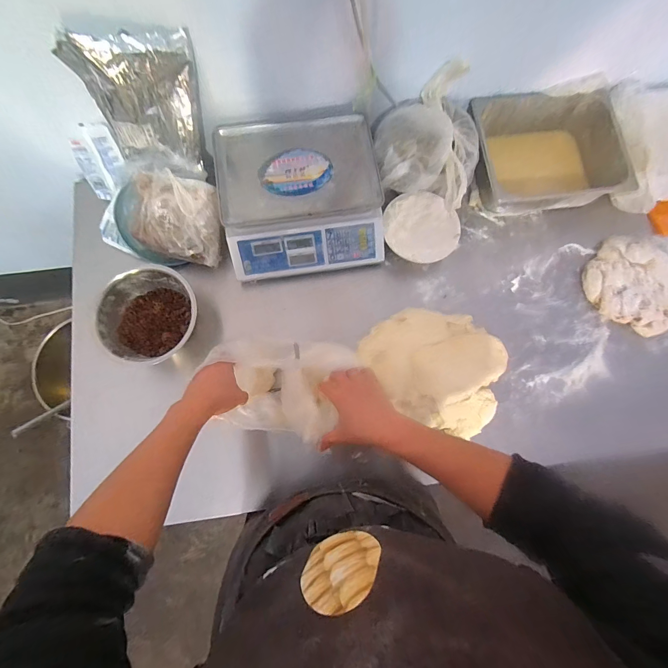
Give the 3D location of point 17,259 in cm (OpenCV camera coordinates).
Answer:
(-143.6, -33.7, 151.4)

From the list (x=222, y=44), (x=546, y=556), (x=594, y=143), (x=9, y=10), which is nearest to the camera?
(x=546, y=556)

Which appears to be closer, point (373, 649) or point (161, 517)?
point (373, 649)

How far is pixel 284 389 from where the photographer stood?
65.0cm

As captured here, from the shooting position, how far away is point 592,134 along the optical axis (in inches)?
31.99

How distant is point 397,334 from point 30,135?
5.486 feet

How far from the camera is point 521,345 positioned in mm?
754

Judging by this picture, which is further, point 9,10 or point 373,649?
point 9,10

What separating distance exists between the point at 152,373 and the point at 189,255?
1.240 ft

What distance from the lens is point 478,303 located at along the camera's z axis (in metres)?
0.77

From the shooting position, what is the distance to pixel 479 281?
78.5 centimetres

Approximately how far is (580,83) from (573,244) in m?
0.37

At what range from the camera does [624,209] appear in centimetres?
80.0

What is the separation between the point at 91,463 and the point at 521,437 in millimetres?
940

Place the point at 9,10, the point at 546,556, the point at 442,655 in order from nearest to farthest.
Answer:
1. the point at 442,655
2. the point at 546,556
3. the point at 9,10

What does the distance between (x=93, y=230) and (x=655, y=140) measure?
1.47 meters

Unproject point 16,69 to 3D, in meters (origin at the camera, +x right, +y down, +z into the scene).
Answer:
(-1.158, -0.964, 1.217)

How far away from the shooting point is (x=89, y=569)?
0.29 m

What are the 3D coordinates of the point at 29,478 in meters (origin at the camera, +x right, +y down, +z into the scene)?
(-1.339, 0.637, 1.468)

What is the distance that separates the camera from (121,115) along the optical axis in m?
0.62

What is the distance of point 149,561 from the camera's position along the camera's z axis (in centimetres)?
34.2

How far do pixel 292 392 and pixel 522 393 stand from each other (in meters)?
0.51
